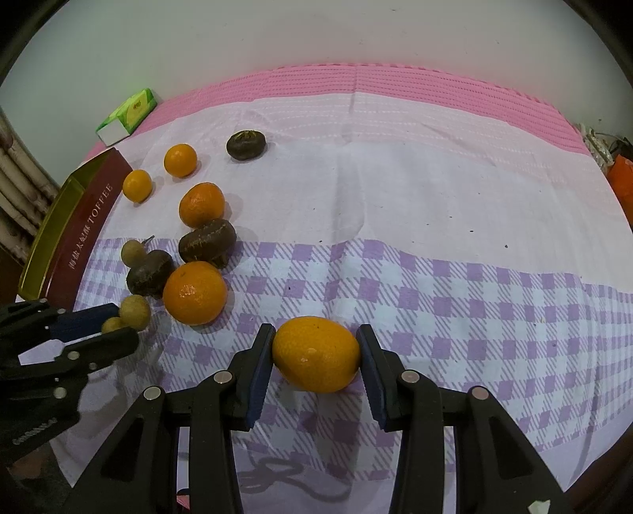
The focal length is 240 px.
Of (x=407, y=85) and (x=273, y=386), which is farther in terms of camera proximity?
(x=407, y=85)

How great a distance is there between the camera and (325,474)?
9.8cm

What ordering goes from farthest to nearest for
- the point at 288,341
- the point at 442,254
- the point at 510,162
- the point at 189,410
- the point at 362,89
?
the point at 362,89, the point at 510,162, the point at 442,254, the point at 288,341, the point at 189,410

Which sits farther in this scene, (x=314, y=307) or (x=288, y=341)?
(x=314, y=307)

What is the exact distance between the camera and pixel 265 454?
10.7 cm

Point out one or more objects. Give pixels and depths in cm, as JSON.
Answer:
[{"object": "orange", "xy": [317, 354], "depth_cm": 9.4}]

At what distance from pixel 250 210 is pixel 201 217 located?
4.0cm

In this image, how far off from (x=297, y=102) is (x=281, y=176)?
0.15 m

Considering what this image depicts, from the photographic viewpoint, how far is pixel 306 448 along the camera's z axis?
106mm

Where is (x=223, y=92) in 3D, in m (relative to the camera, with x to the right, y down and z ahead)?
(-0.160, -0.308, 0.322)

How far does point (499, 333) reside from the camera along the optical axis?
11.8 cm

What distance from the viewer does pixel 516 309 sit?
12.2 cm

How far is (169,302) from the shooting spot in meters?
0.12

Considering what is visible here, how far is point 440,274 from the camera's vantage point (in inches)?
5.57

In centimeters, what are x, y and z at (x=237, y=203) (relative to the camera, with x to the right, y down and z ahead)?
(-6.5, -5.4, 19.0)

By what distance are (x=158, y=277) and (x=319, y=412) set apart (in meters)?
0.13

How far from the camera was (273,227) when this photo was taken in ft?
0.57

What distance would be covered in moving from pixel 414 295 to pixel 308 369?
76 millimetres
